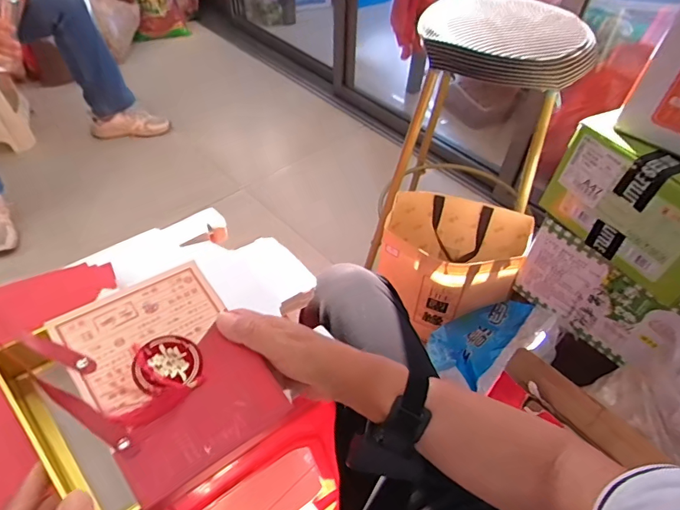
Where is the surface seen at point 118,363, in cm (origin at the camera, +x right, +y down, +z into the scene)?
(-18.0, 8.9, 38.3)

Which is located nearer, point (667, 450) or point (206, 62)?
point (667, 450)

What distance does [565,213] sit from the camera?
27.85 inches

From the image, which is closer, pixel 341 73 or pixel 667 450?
pixel 667 450

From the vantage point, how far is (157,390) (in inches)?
14.84

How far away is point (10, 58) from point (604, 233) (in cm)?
136.8

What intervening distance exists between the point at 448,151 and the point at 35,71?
1.54m

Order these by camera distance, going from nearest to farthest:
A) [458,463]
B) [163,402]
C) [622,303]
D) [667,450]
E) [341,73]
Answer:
[163,402]
[458,463]
[667,450]
[622,303]
[341,73]

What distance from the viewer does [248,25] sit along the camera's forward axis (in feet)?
7.15

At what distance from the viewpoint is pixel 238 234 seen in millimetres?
1357

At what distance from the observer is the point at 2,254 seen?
4.136 ft

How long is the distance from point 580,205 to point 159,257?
0.62 metres

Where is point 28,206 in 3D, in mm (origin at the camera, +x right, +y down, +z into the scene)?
(-895, -139, 1369)

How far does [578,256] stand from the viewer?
0.71 m

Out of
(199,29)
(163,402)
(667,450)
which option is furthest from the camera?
(199,29)

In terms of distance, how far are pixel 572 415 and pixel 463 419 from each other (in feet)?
0.98

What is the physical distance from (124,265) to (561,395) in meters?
0.62

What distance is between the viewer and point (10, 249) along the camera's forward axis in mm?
1264

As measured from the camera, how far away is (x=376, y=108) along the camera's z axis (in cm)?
168.4

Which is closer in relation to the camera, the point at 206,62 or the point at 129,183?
the point at 129,183

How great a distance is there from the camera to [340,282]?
62.5 centimetres

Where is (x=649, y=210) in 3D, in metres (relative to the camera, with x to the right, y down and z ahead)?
(0.414, -0.060, 0.577)

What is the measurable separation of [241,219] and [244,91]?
1.975 feet
